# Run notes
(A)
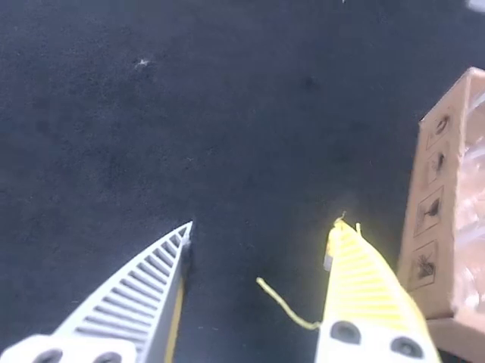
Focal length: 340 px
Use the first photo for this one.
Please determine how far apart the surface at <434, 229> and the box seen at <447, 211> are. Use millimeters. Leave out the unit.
12

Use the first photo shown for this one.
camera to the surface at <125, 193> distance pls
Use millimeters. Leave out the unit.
199

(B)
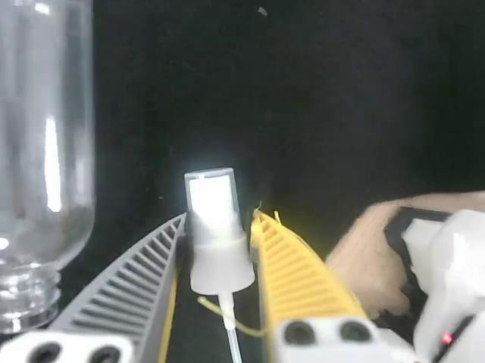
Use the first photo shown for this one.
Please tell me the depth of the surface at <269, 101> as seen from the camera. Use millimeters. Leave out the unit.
246

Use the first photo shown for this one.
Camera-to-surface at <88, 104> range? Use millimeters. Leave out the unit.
225

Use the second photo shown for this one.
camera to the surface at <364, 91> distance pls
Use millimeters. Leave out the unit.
148

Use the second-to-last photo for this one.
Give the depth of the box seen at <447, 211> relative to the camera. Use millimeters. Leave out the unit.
163

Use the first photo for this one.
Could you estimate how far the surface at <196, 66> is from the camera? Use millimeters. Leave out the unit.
253

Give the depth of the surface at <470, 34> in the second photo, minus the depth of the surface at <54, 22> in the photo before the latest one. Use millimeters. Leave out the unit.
-104

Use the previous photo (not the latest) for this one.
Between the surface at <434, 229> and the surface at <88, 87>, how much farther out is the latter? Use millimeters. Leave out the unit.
61

